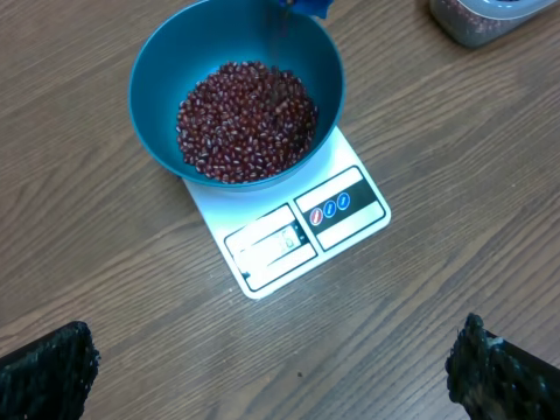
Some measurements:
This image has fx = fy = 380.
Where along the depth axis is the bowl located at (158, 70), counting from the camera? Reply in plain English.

From the lens, the bowl located at (158, 70) is about 12.6 inches away.

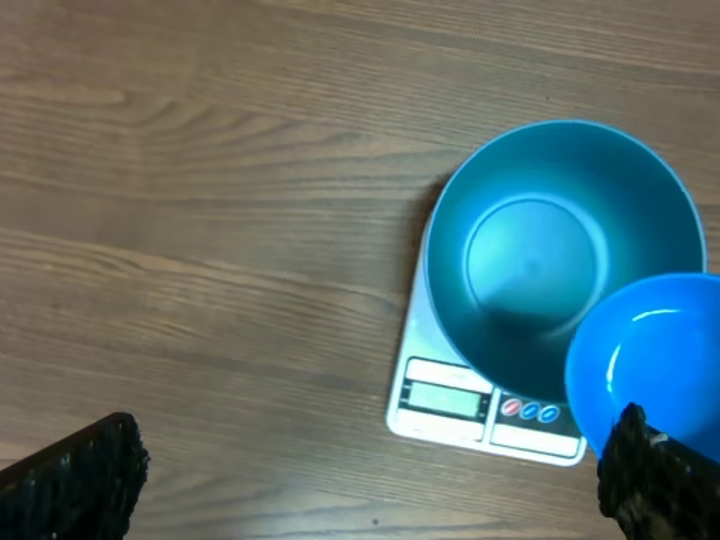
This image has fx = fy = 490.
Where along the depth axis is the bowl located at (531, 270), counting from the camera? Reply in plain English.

From the lens, the bowl located at (531, 270) is about 13.5 inches away.

